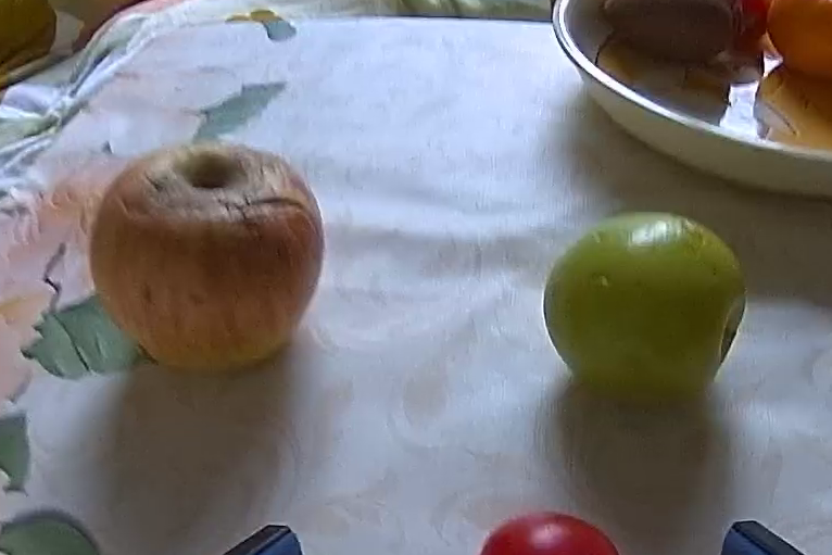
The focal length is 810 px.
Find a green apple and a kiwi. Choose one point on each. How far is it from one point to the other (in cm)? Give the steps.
Green apple: pixel (643, 303), depth ≈ 20.2 cm
Kiwi: pixel (667, 9), depth ≈ 33.0 cm
Difference in the image plane ≈ 14.4 cm
Depth difference = 33.0 - 20.2 = 12.8 cm
Straight-line distance = √(difference in the image plane² + depth difference²) = √(14.4² + 12.8²) = 19.3 cm
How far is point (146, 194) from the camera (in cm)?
20.2
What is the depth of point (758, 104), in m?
0.333
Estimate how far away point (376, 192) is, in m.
0.297
